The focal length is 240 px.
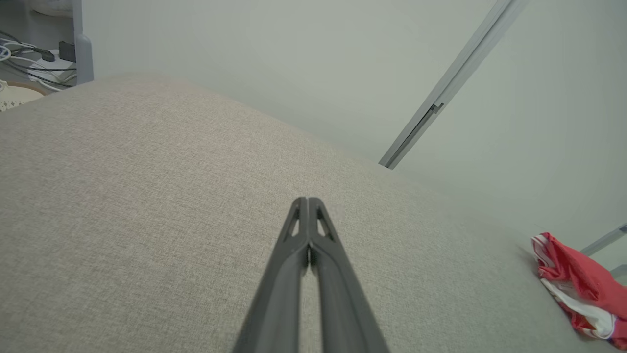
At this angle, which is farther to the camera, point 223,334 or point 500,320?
point 500,320

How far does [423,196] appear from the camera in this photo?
18.76 inches

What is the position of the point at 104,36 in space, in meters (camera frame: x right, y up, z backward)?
(-0.608, 0.429, -0.656)

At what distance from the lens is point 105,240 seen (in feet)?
0.57

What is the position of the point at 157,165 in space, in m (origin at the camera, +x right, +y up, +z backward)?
(-0.163, 0.021, -0.245)

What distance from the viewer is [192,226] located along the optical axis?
211 mm

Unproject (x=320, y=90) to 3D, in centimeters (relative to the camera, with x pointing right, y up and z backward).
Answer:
(1.6, 28.5, -72.0)

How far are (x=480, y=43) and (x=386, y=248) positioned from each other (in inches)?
26.57

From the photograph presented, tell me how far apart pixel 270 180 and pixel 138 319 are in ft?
0.61

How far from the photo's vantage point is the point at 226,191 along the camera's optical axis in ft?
0.84

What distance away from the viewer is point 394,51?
2.132 feet

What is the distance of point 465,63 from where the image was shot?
66.3 cm

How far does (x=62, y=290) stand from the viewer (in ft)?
0.47

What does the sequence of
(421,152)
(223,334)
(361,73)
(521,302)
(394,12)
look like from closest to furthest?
(223,334) → (521,302) → (394,12) → (361,73) → (421,152)

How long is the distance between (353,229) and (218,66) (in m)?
0.65

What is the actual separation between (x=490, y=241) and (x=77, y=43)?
1.17m

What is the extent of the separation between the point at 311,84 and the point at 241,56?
0.692 ft

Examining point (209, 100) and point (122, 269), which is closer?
point (122, 269)

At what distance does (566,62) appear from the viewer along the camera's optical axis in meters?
0.63

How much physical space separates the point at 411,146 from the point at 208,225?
0.76 metres

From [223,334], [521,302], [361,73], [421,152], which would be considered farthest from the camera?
[421,152]

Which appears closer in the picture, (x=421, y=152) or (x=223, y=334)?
(x=223, y=334)

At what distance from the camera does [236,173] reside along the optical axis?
283 millimetres
